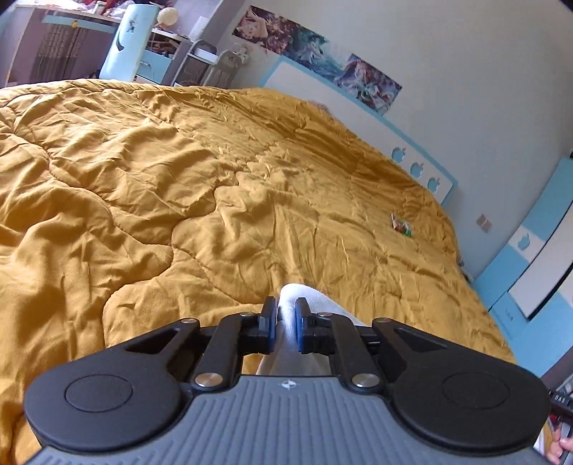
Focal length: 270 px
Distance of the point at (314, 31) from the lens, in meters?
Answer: 1.416 m
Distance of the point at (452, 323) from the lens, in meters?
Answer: 0.464 m
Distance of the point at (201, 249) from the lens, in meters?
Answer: 0.249 m
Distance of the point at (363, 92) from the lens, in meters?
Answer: 1.555 m
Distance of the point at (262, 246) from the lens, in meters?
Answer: 0.314 m
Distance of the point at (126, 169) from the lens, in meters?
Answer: 0.264 m
